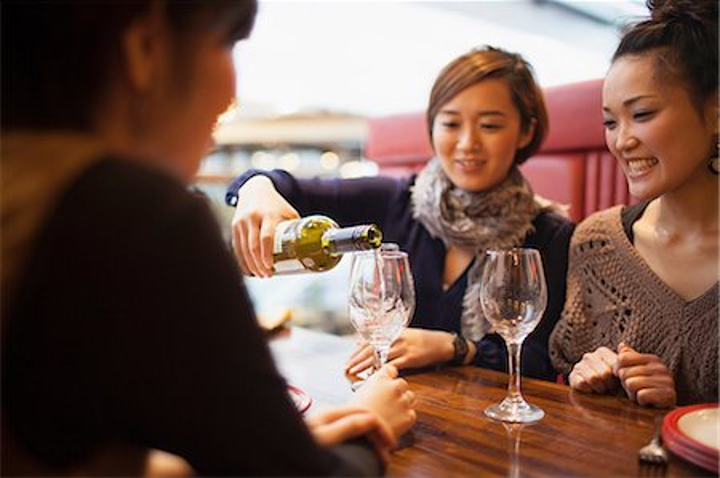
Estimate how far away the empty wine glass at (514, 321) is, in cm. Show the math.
Endpoints: (513, 247), (513, 423)
Actual size ≈ 23.7 cm
Size in the image = 423 - 247 = 176 px
Focal length ≈ 610 px
Depth = focal length · actual size / size in the image = 610 · 23.7 / 176 = 82.1 cm
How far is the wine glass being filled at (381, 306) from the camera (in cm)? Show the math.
Endpoints: (381, 245), (381, 365)
Actual size ≈ 17.3 cm
Size in the image = 365 - 245 = 120 px
Depth = focal length · actual size / size in the image = 610 · 17.3 / 120 = 87.9 cm
